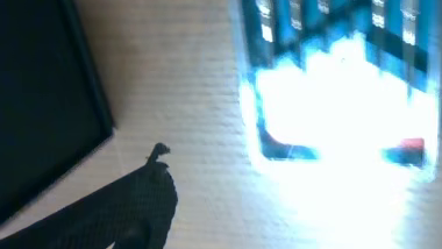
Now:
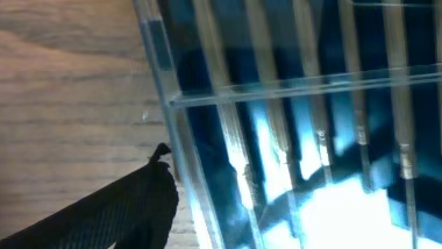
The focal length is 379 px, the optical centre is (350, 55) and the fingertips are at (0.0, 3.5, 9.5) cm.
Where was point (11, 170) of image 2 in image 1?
[132, 28]
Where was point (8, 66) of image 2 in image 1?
out of view
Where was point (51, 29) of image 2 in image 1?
out of view
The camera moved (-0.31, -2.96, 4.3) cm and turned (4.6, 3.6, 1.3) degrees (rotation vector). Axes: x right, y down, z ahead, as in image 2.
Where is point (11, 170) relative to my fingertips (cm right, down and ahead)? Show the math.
Same point in image 1: (132, 28)
Lens distortion: small
With the camera's turn undone = (132, 28) rotated by (-4.6, -3.6, -1.3) degrees = (99, 63)
Shift in y = 63 - 170 = -107 px
Pixels from centre = 63 - 55 = 8 px
Depth = (focal length * move down - pixels from centre * move ahead) / shift = (379 * (-2.96) - 8 * 4.3) / (-107) = (-1121.84 - 34.4) / (-107) = -1156.24 / (-107) = 10.8 cm
Right of the camera = (x - centre x) * depth / focal length = (11 - 350) * 10.8 / 379 = -9.7 cm
Down from the camera = (y - centre y) * depth / focal length = (170 - 55) * 10.8 / 379 = 3.3 cm
Offset = (right, down, depth) - fingertips = (-9.7, 3.3, 10.8) - (0.0, 3.5, 9.5) = (-9.7, -0.2, 1.3) cm
Is that point where the fingertips would close? no
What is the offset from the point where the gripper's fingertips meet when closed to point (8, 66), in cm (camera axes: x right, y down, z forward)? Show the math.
Same point in image 1: out of view, so can't triangulate
Depth by eye ≈ 9.8 cm
Right of the camera = (x - centre x) * depth / focal length = (8 - 350) * 9.8 / 379 = -8.8 cm
Down from the camera = (y - centre y) * depth / focal length = (66 - 55) * 9.8 / 379 = 0.3 cm
Offset = (right, down, depth) - fingertips = (-8.8, 0.3, 9.8) - (0.0, 3.5, 9.5) = (-8.8, -3.2, 0.3) cm
Is that point where the fingertips would close? no
